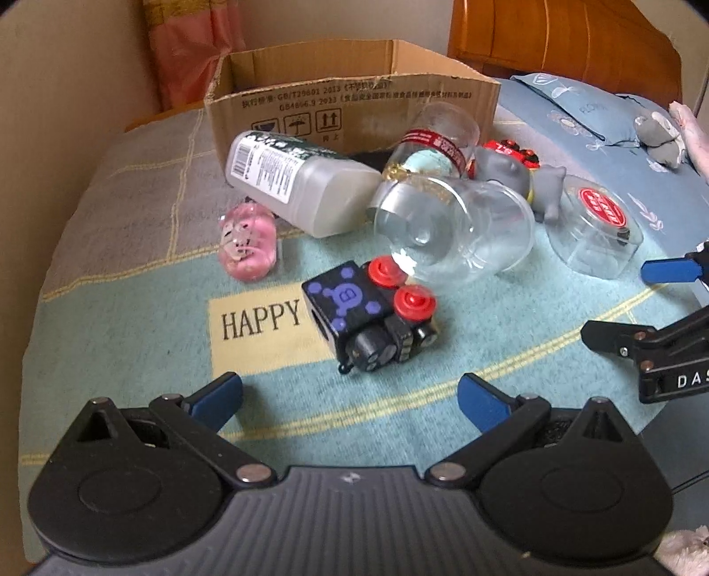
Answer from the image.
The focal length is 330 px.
To grasp the pink toy located at (247, 251), what opening width is needed?
A: 7mm
B: 12mm
C: 19mm
D: 32mm
=> D
For this image, determine the depth of the cardboard box.
A: 394mm
B: 215mm
C: 117mm
D: 722mm
=> B
